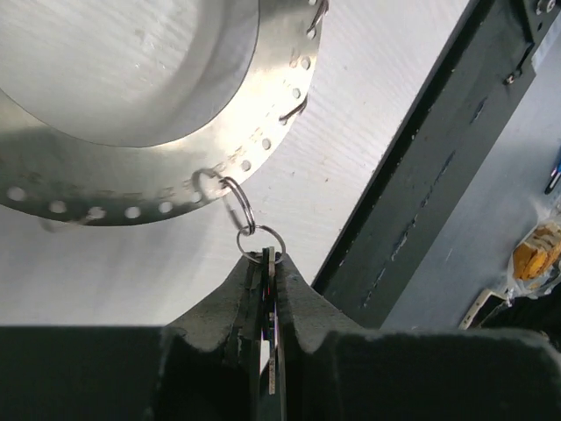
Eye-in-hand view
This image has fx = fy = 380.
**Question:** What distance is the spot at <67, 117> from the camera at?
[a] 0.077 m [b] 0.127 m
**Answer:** [b] 0.127 m

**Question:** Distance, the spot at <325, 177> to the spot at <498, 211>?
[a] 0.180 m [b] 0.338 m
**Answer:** [b] 0.338 m

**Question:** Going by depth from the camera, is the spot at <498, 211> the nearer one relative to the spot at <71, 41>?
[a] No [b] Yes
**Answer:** [a] No

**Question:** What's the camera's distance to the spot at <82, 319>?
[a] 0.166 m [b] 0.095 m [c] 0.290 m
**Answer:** [a] 0.166 m

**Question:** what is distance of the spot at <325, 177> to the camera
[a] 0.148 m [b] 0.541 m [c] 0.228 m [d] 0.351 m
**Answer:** [c] 0.228 m

